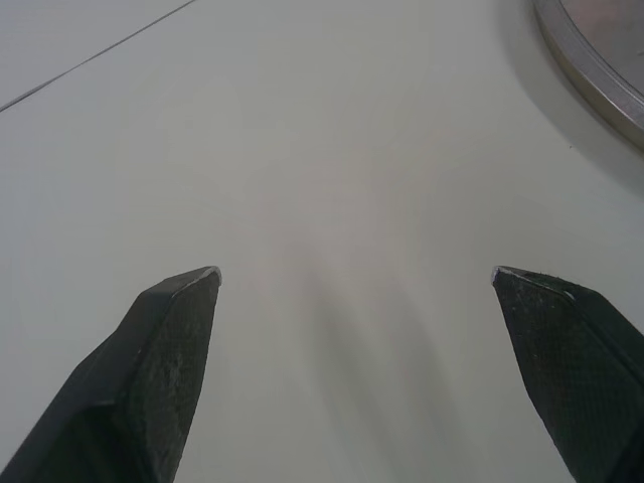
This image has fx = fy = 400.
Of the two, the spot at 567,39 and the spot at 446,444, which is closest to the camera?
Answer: spot at 446,444
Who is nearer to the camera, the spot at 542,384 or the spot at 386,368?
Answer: spot at 542,384
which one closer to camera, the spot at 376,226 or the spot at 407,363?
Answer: spot at 407,363
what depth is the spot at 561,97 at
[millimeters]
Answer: 169
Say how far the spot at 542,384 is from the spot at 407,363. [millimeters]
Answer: 70
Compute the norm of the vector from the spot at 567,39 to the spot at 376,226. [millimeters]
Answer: 104
